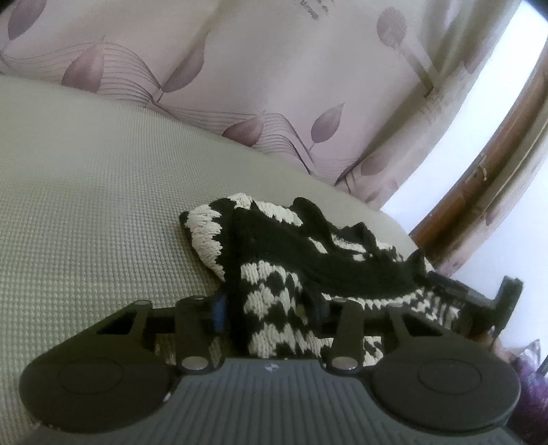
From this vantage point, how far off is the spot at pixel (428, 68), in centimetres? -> 37.8cm.
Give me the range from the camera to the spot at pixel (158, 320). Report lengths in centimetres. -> 8.3cm.
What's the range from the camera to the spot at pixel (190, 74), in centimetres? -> 25.6cm.
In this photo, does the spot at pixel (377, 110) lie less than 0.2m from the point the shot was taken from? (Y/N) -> N.
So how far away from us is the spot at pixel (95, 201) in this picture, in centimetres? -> 14.0cm.
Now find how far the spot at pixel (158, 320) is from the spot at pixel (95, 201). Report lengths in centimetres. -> 10.7cm.
